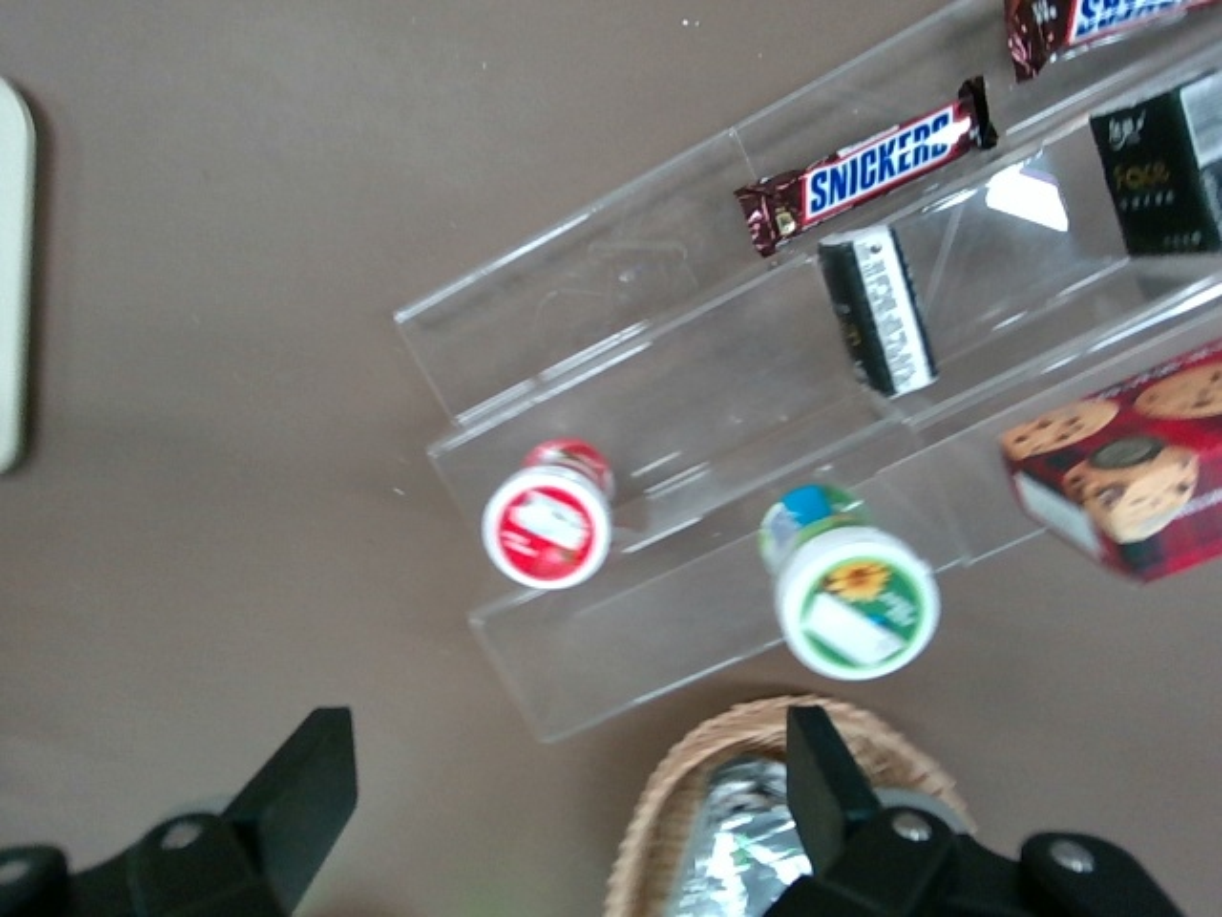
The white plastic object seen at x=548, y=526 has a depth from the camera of 327 mm.
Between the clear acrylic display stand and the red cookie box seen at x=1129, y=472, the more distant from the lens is the clear acrylic display stand.
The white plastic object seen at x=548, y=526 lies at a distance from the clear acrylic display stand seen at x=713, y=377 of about 194 mm.
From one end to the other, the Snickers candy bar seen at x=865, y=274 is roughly 75 mm.
